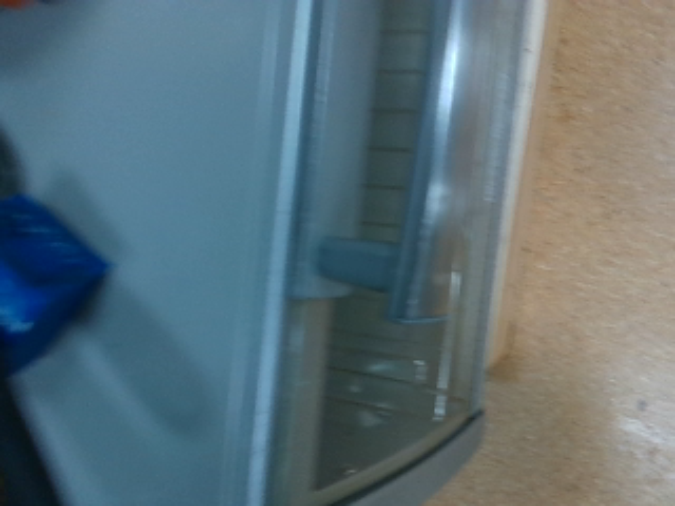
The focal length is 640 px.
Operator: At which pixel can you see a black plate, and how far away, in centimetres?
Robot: I can't spot any black plate.
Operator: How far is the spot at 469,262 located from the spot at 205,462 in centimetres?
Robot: about 17.8 cm
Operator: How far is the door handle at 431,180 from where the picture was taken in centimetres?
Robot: about 17.0 cm
